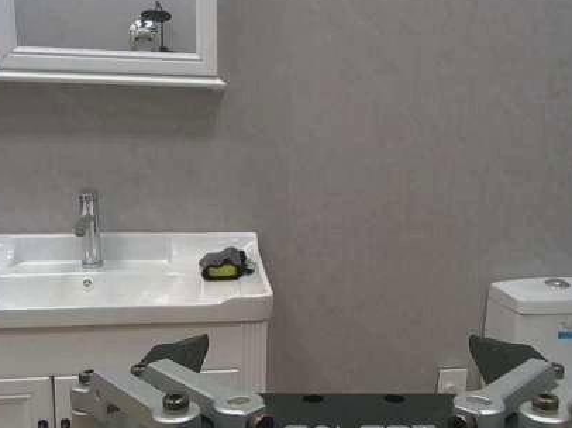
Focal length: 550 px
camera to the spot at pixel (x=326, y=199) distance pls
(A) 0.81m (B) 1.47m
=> (B) 1.47m
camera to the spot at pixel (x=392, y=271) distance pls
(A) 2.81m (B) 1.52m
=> (B) 1.52m
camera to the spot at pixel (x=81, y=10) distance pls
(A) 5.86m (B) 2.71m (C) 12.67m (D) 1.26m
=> (D) 1.26m
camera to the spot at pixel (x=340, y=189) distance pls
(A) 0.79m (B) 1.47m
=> (B) 1.47m
